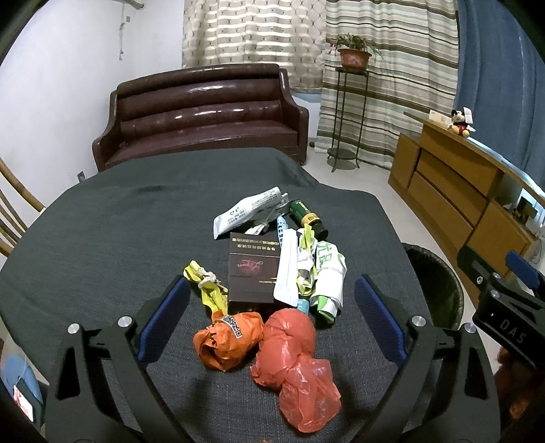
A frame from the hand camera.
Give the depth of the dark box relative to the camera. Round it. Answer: The depth is 18 centimetres.
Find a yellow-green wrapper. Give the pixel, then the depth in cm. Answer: <208, 286>, 17 centimetres
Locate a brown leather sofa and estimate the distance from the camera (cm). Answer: <204, 112>, 174 centimetres
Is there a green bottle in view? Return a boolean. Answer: true
